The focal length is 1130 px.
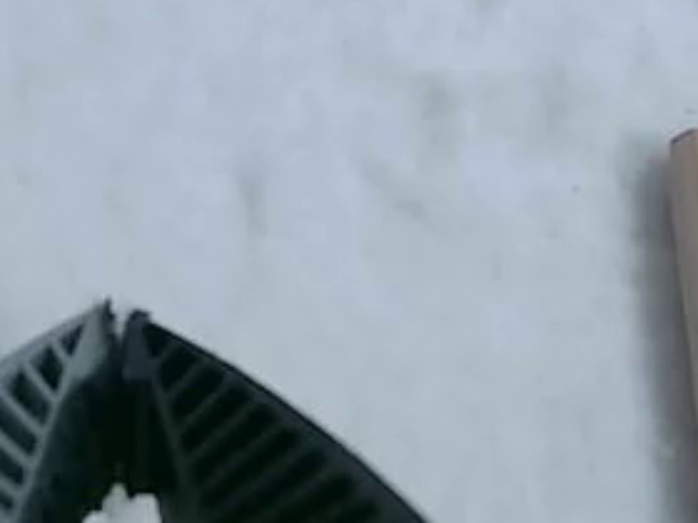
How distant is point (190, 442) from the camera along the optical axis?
112 millimetres

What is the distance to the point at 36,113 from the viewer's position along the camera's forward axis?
0.14 meters

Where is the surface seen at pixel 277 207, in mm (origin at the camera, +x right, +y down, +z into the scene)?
(-9, -7, 148)

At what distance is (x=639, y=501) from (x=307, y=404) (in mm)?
43

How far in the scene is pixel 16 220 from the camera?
141 mm

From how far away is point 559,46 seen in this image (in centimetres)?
16.0

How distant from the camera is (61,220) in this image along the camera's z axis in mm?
142

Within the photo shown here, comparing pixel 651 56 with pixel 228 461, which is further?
pixel 651 56

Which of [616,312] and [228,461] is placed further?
[616,312]

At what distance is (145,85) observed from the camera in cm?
14.7

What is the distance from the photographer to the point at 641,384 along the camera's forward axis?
155 mm

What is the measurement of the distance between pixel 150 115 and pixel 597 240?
0.06m

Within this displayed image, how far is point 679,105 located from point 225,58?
6.2 cm

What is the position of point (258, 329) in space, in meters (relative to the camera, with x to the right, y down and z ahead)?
(-0.011, 0.009, 0.146)

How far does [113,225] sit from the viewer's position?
14.3 cm

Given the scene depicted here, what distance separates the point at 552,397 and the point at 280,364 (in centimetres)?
3.5

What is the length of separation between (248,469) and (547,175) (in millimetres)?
68

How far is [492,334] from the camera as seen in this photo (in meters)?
0.15

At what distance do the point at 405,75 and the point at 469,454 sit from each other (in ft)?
0.16

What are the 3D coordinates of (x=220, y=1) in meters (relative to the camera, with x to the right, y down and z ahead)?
(-0.017, -0.035, 0.151)
